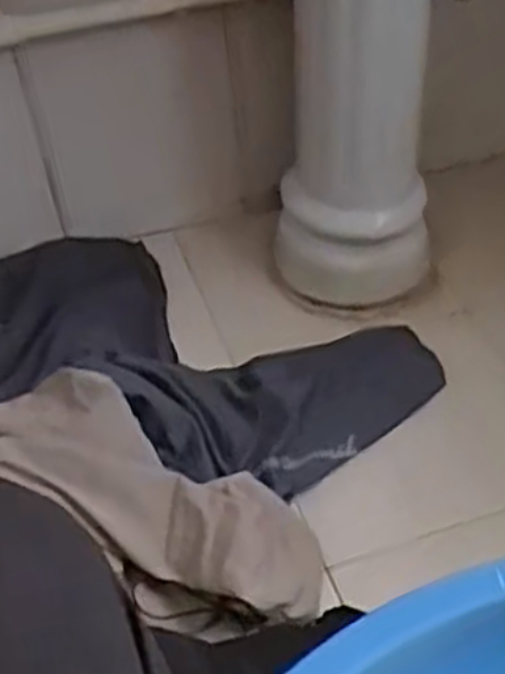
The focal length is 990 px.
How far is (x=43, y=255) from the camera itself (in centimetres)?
134.5

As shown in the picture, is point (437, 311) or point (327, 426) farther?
point (437, 311)

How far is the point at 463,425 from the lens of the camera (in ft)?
4.435

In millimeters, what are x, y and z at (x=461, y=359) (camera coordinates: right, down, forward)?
(281, 31, 1322)

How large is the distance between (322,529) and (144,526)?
1.490 feet

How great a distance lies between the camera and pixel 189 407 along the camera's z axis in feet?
3.724

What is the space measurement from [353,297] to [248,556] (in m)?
0.492

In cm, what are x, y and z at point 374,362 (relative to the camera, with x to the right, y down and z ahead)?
(14.5, 3.1, 117.0)

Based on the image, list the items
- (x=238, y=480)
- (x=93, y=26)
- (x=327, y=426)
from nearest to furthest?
1. (x=238, y=480)
2. (x=327, y=426)
3. (x=93, y=26)

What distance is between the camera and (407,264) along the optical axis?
4.138 feet

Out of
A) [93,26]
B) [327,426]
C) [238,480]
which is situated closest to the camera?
[238,480]

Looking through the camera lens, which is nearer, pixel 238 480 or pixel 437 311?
pixel 238 480

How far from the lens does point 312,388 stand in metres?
1.127

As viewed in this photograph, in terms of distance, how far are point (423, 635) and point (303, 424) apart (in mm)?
629

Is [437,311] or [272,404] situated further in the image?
[437,311]

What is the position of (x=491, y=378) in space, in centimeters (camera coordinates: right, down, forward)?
(32.5, 5.7, 133.0)

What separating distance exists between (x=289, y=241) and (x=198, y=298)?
5.47 inches

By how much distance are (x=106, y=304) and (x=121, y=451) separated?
415 mm

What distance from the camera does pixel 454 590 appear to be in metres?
0.451

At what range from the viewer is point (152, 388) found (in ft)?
3.747

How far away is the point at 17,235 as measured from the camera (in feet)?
5.973

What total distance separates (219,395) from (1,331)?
289 millimetres

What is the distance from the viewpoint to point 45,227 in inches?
71.21
